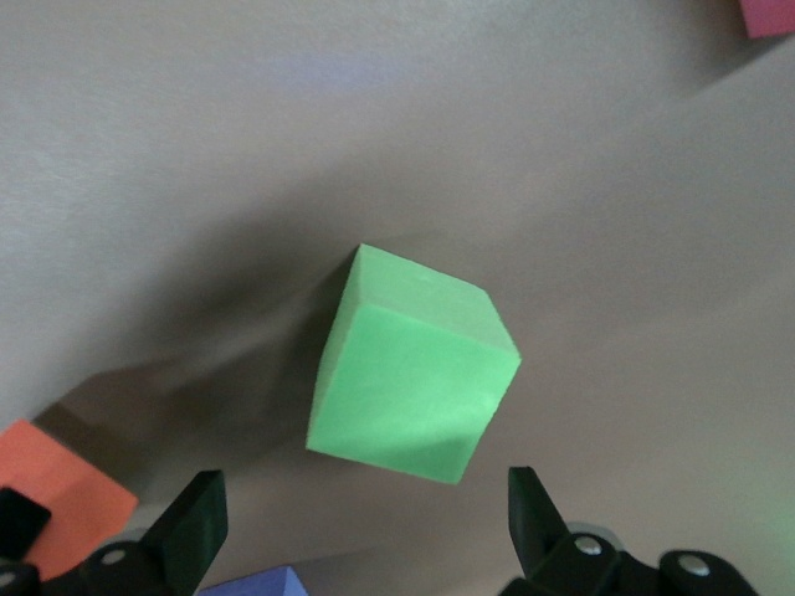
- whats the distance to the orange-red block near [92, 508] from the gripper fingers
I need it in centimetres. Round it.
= 11
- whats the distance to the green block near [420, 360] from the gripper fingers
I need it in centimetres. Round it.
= 4
